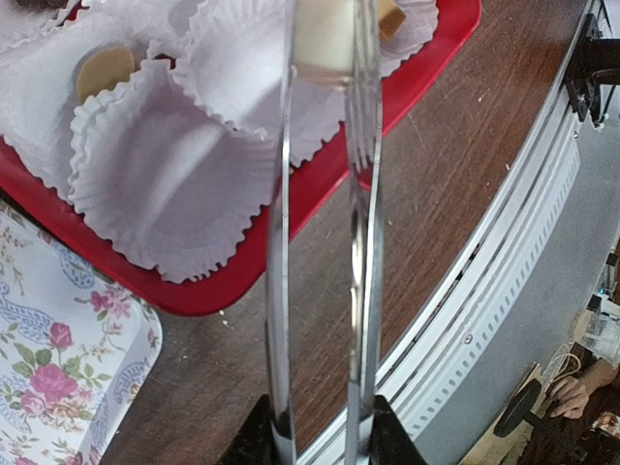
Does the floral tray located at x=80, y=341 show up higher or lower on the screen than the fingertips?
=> higher
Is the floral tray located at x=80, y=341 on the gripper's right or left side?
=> left
